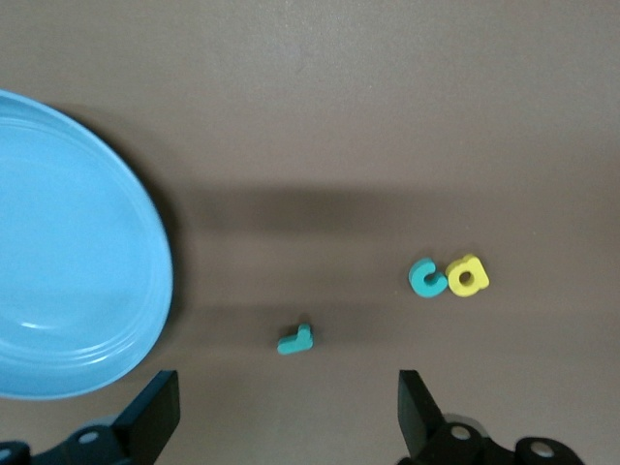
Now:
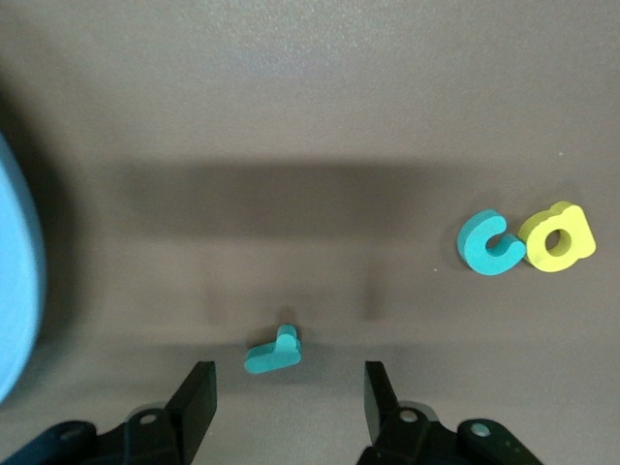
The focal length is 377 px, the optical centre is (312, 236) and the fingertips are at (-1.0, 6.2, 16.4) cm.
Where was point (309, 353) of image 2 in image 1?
[317, 342]
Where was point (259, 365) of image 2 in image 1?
[286, 349]
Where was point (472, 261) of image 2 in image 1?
[416, 287]
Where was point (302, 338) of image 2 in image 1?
[313, 332]
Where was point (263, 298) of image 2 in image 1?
[291, 304]
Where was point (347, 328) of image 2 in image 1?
[341, 328]
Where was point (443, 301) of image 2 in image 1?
[400, 312]
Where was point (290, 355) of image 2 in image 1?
[305, 343]
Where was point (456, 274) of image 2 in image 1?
[407, 296]
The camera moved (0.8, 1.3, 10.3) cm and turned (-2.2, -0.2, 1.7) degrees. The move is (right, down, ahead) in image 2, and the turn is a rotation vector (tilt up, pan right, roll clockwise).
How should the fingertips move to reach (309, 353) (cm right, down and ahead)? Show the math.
Same point in image 1: (317, 342)
Lens distortion: small
With the camera's turn undone = (317, 342) rotated by (2.2, 0.2, -1.7) degrees = (321, 326)
Shift in y = 326 - 353 = -27 px
Pixels from centre = 326 - 236 = 90 px
Depth = (focal length * move down - pixels from centre * move ahead) / shift = (377 * 1.3 - 90 * 10.3) / (-27) = (490.1 - 927) / (-27) = -436.9 / (-27) = 16.2 cm
Right of the camera = (x - centre x) * depth / focal length = (309 - 312) * 16.2 / 377 = -0.1 cm
Down from the camera = (y - centre y) * depth / focal length = (353 - 236) * 16.2 / 377 = 5.0 cm
From the fingertips = (right, down, depth) - fingertips = (-0.1, 5.0, 16.2) - (-1.0, 6.2, 16.4) = (0.9, -1.2, -0.2) cm
Would closing now pinch that exact spot? maybe
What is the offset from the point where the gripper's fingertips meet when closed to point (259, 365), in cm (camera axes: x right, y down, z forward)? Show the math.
Same point in image 1: (286, 349)
Lens distortion: small
With the camera's turn undone = (286, 349) rotated by (2.2, 0.2, -1.7) degrees = (291, 334)
Shift in x = 291 - 259 = 32 px
Pixels from centre = 291 - 312 = -21 px
Depth = (focal length * move right - pixels from centre * move ahead) / shift = (377 * 0.8 - (-21) * 10.3) / 32 = (301.6 - (-216.3)) / 32 = 517.9 / 32 = 16.2 cm
Right of the camera = (x - centre x) * depth / focal length = (259 - 312) * 16.2 / 377 = -2.3 cm
Down from the camera = (y - centre y) * depth / focal length = (365 - 236) * 16.2 / 377 = 5.5 cm
From the fingertips = (right, down, depth) - fingertips = (-2.3, 5.5, 16.2) - (-1.0, 6.2, 16.4) = (-1.3, -0.7, -0.2) cm
Would closing now pinch that exact spot? yes
